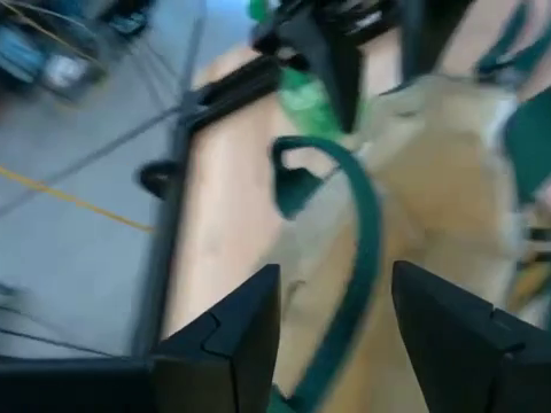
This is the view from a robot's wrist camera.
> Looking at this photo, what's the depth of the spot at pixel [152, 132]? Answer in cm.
The spot at pixel [152, 132] sits about 257.3 centimetres away.
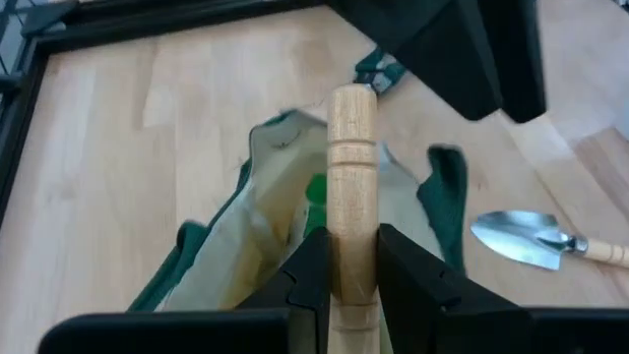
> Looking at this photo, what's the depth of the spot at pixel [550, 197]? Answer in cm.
The spot at pixel [550, 197] sits about 28.4 centimetres away.
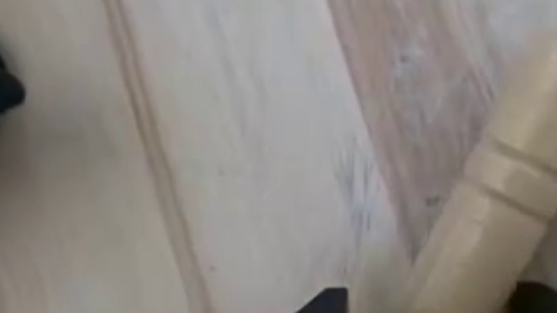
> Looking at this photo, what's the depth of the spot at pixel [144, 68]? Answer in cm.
The spot at pixel [144, 68] sits about 12.2 centimetres away.
